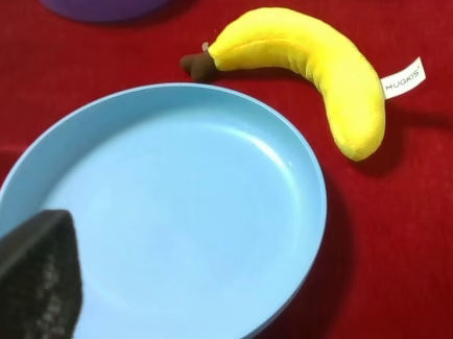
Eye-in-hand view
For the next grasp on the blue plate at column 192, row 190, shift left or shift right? left
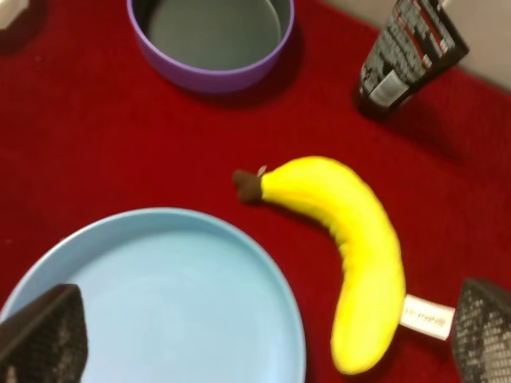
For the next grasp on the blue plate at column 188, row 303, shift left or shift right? left
